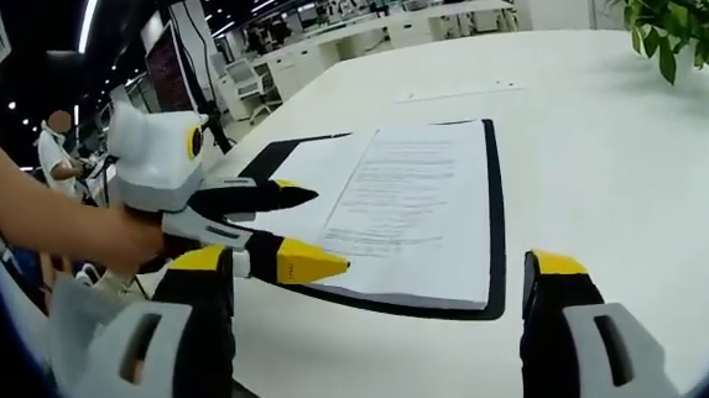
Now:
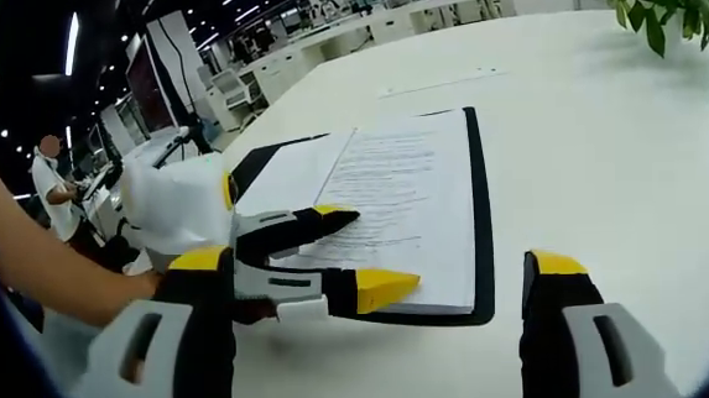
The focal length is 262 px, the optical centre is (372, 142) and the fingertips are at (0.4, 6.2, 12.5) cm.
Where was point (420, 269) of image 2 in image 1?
[438, 267]
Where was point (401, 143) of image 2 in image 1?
[421, 150]
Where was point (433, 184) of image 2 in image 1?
[452, 190]
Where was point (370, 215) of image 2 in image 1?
[392, 215]
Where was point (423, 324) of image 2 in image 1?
[437, 317]
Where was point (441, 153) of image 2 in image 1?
[459, 162]
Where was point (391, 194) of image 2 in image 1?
[412, 197]
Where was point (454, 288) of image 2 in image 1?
[469, 285]
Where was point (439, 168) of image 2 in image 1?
[458, 176]
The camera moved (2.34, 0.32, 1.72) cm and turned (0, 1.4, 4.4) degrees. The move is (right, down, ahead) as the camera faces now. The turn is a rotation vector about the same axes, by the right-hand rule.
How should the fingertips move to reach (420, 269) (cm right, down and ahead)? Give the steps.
In image 1: (438, 267)
Lens distortion: too large to triangulate
Depth by eye ≈ 18.9 cm
Right of the camera ≈ 3.8 cm
Down from the camera ≈ 10.1 cm
Offset = (right, down, depth) − fingertips = (3.8, 10.1, 18.9) − (0.4, 6.2, 12.5) = (3.4, 3.9, 6.4) cm
Between the fingers? no
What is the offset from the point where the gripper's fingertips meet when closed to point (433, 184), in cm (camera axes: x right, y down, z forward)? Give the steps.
In image 1: (452, 190)
Lens distortion: too large to triangulate
Depth by eye ≈ 27.0 cm
Right of the camera ≈ 6.5 cm
Down from the camera ≈ 4.5 cm
Offset = (right, down, depth) − fingertips = (6.5, 4.5, 27.0) − (0.4, 6.2, 12.5) = (6.1, -1.7, 14.5) cm
Between the fingers? no
